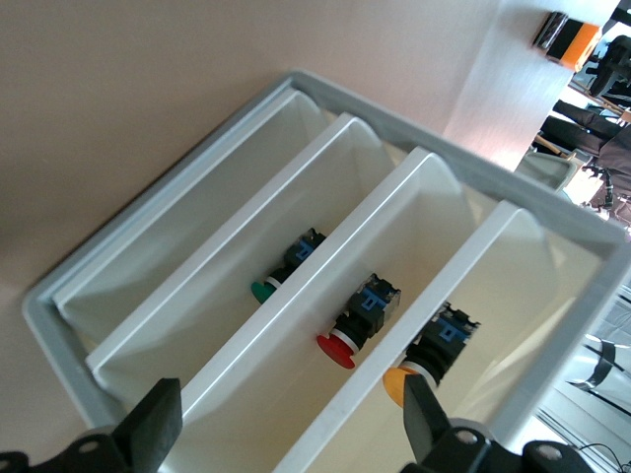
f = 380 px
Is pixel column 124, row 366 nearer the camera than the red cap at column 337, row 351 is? yep
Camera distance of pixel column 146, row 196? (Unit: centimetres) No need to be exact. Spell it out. twenty-nine centimetres
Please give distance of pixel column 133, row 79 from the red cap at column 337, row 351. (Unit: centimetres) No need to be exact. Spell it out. twenty-four centimetres
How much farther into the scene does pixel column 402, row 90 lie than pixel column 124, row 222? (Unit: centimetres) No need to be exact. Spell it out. twenty centimetres
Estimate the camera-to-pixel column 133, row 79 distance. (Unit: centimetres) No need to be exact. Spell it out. twenty-five centimetres
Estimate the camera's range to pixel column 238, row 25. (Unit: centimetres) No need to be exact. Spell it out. twenty-eight centimetres
